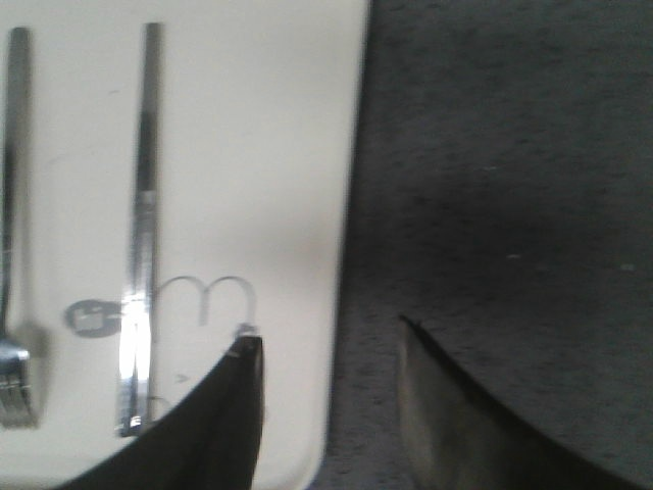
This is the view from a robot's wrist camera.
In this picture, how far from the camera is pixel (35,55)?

approx. 23.4 cm

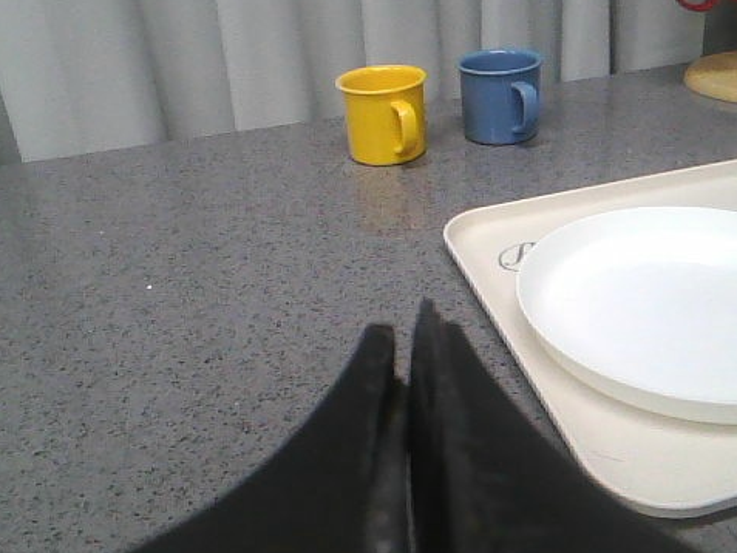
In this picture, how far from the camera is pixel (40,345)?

approx. 45.6 cm

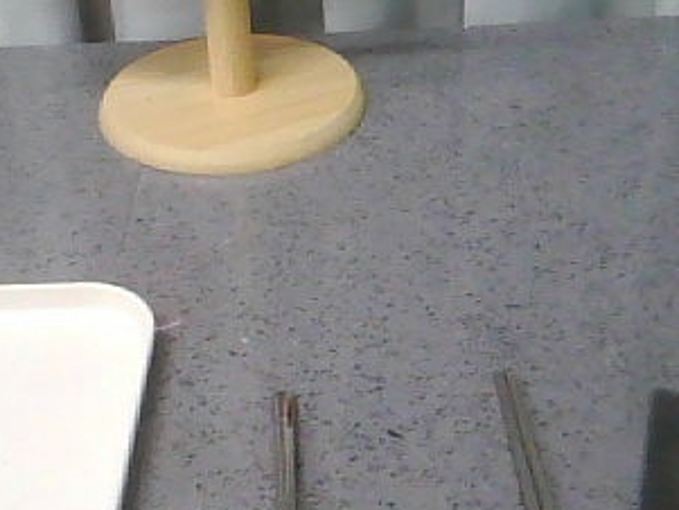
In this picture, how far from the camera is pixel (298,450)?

approx. 41.0 cm

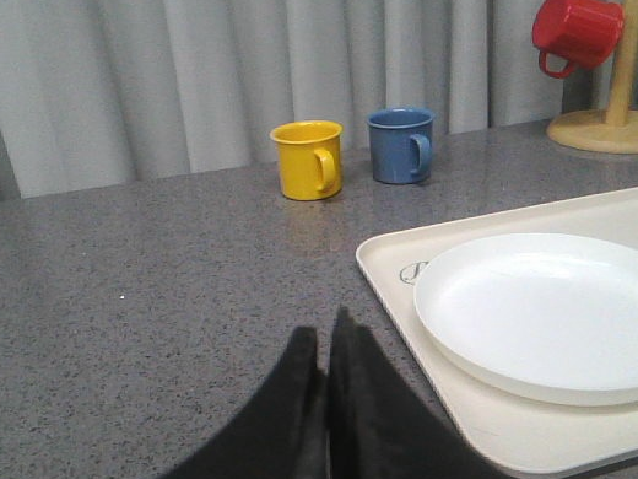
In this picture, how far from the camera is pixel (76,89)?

approx. 68.6 cm

